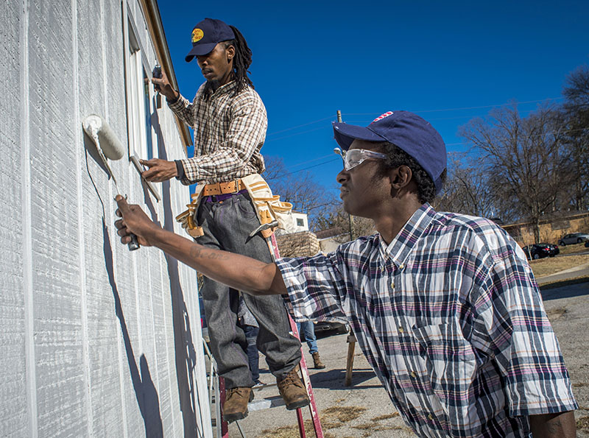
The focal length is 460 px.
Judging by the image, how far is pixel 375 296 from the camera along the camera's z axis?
1762 millimetres

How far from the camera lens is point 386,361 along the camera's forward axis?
1.74 m

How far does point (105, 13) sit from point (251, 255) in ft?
5.01

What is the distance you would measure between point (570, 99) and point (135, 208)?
43.5 meters

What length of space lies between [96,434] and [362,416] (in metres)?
4.45

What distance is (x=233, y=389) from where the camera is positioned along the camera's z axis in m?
2.68

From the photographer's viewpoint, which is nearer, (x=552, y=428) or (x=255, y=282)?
(x=552, y=428)

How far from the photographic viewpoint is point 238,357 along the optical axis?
9.02 ft

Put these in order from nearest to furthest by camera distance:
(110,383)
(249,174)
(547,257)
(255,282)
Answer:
(110,383) < (255,282) < (249,174) < (547,257)

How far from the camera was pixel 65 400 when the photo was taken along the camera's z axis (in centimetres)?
96

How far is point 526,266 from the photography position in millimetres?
1416

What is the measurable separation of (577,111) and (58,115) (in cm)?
4366

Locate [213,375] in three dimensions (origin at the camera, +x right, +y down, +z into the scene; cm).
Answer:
(-106, 204, 605)

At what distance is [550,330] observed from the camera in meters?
1.37

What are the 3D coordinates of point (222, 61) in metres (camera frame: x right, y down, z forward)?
(-0.44, -0.97, 2.84)

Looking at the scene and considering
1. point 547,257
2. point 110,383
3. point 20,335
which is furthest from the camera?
point 547,257

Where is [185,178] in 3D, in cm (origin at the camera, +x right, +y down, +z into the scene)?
(-53, -20, 227)

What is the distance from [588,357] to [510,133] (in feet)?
123

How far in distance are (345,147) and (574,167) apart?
1675 inches

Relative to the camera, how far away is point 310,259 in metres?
2.01

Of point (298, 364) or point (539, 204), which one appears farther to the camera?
point (539, 204)

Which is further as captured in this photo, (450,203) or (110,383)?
(450,203)

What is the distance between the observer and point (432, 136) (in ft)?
5.94
